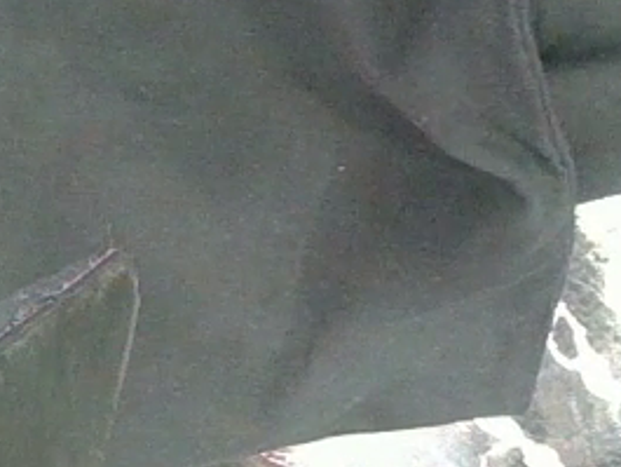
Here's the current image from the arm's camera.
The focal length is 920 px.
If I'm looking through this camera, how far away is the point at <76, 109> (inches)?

Looks like 8.9 in.

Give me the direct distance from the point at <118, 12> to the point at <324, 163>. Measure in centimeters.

That's roughly 6.1 cm.

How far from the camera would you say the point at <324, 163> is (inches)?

It's roughly 8.5 in from the lens.

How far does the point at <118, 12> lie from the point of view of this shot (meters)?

Depth: 0.219 m.

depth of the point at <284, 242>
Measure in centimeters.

22.5 cm.

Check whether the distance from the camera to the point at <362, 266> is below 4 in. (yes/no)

No

